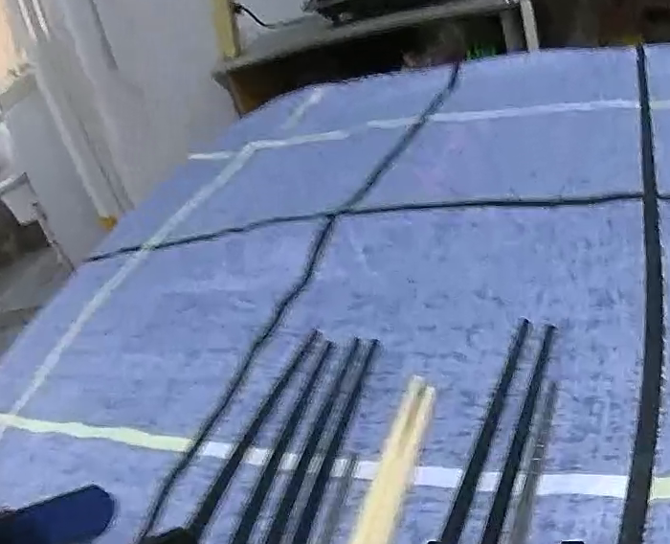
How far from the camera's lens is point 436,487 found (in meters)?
0.16

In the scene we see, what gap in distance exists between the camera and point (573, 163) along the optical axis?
30.3cm

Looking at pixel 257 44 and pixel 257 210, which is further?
pixel 257 44

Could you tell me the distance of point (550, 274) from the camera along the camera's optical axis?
22.8 centimetres

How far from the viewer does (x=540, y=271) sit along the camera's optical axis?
9.13 inches

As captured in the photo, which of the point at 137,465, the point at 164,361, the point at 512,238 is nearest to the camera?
the point at 137,465

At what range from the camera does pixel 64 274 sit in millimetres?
2497

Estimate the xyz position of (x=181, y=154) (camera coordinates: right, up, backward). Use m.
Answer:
(-0.377, 0.291, -1.377)

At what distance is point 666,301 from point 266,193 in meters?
0.28

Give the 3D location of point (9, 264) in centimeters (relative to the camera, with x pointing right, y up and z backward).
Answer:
(-206.2, 17.4, -330.2)

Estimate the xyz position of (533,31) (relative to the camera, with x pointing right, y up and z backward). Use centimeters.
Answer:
(36.7, 51.7, -110.8)

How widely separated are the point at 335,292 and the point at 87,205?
68.73 inches

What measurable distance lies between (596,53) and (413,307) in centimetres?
36.7

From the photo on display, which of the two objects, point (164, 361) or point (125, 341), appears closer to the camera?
point (164, 361)

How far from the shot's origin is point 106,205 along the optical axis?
1407mm

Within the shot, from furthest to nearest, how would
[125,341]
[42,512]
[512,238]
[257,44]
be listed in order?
[257,44] → [125,341] → [512,238] → [42,512]

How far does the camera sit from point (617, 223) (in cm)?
24.0

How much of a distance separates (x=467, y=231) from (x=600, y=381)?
0.390ft

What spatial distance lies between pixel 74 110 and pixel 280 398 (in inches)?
50.21

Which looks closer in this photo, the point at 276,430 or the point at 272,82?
the point at 276,430

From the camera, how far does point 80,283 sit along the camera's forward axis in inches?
16.56

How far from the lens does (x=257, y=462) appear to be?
0.664ft

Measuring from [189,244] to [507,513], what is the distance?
295 mm
